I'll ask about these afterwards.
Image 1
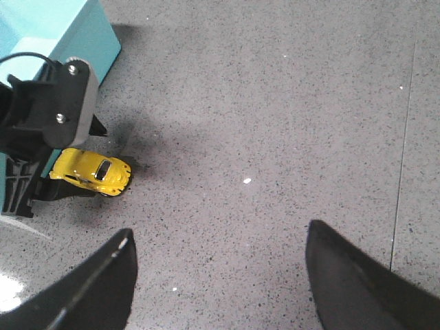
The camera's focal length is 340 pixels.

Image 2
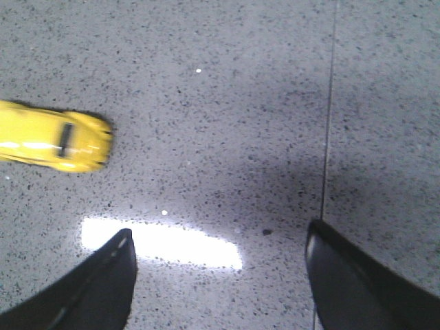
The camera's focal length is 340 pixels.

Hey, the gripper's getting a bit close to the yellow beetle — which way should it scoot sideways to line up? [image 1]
left
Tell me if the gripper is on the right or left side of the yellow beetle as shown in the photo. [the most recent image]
right
